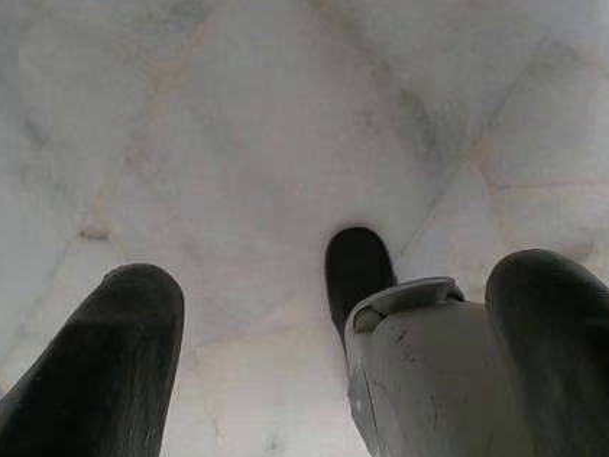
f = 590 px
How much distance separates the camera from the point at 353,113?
I'd estimate 24 in.

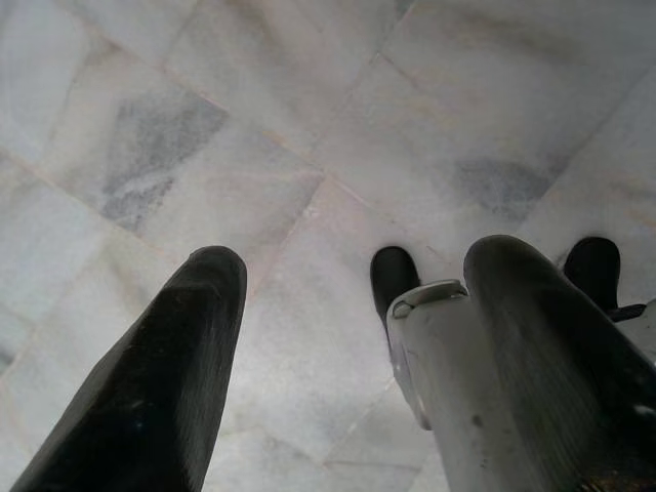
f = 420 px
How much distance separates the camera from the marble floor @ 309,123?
I'd estimate 25 in.

